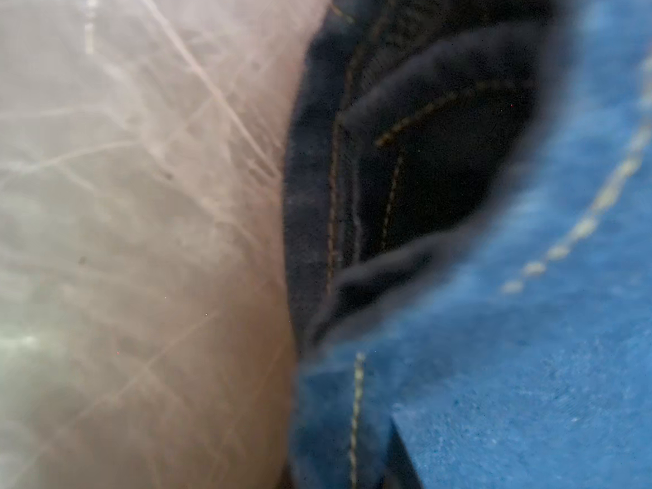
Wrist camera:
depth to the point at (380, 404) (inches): 3
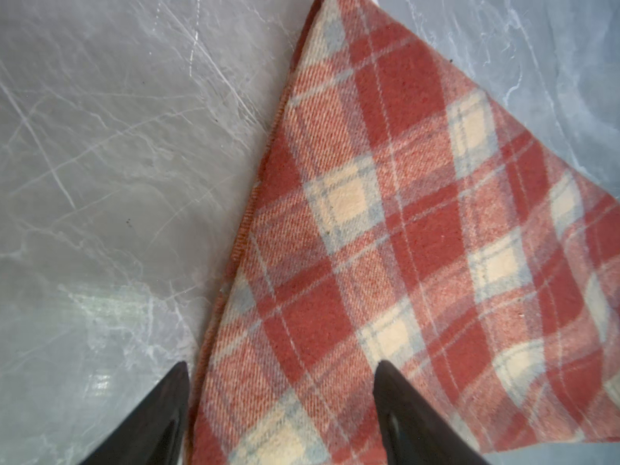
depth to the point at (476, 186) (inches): 8
